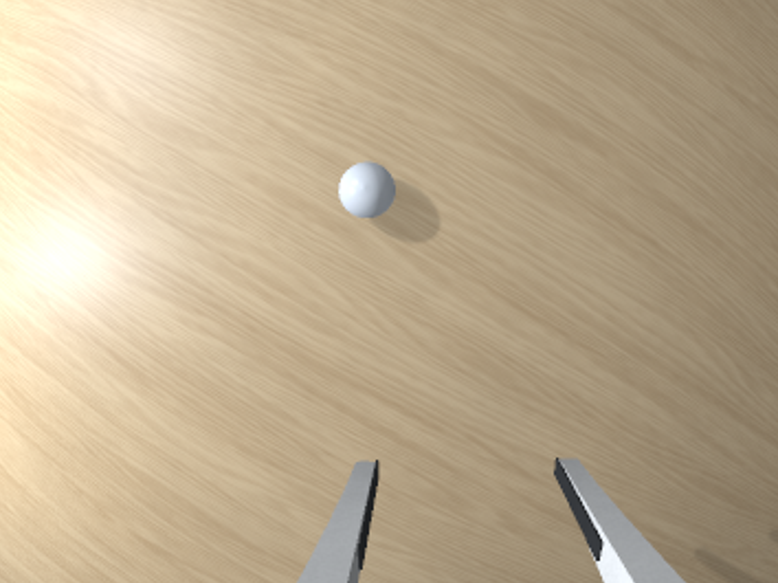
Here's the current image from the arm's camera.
Operator check: the ball left or right of TCP? Reply in plain English.
Going by the photo, left.
sideways move needed to align with the point at (724, 108)? Reply in plain English.
Should be 15.5 cm to the right.
Which side of the fingers is the point at (704, 256) on, and how far over? Reply in plain English.
About 13.9 cm to the right, I think.
remaining end effector advance to the ball? Reply in plain English.
About 10.5 cm.
Measured only along the gripper's pointing direction, how far away from the fingertips is the point at (724, 108)? Reply in plain English.
About 13.2 cm.
How far past the fingertips, in the pointing direction, is the point at (704, 256)? Reply in plain English.
Approx. 13.1 cm.
